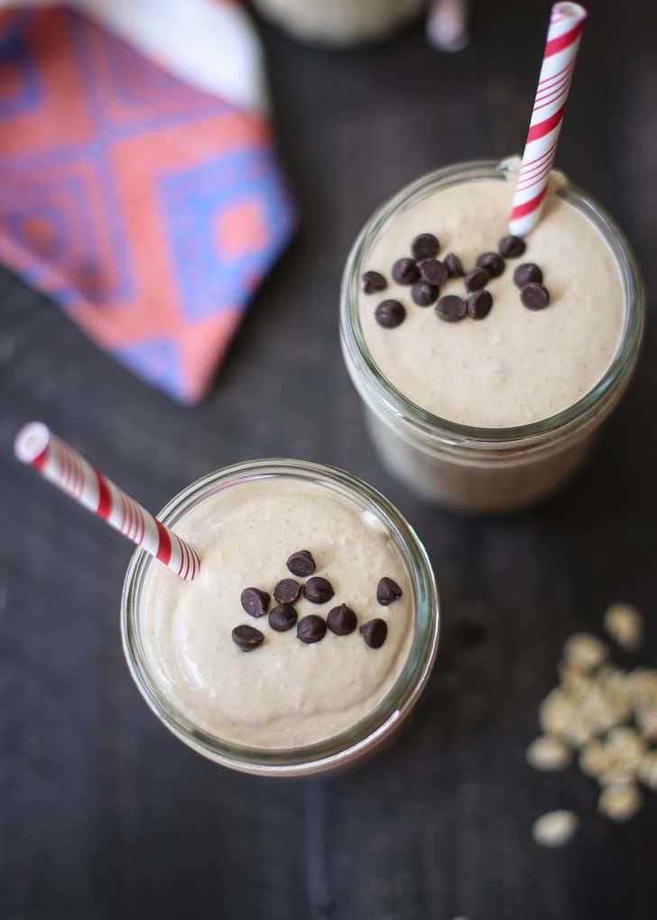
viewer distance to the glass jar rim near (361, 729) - 0.389 m
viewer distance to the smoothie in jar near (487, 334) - 0.416 m
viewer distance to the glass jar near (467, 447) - 0.413 m
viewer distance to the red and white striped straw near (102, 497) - 0.358 m
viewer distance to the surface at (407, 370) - 0.417 m
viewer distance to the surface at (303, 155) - 0.518 m
